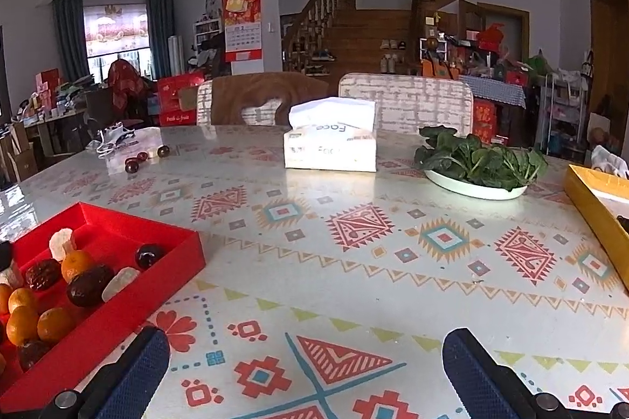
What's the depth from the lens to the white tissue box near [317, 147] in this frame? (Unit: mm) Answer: ~480 mm
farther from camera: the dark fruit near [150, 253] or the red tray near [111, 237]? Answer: the red tray
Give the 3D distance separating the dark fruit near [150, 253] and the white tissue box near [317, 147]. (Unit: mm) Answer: ~295 mm
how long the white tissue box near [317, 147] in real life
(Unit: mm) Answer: ~137 mm
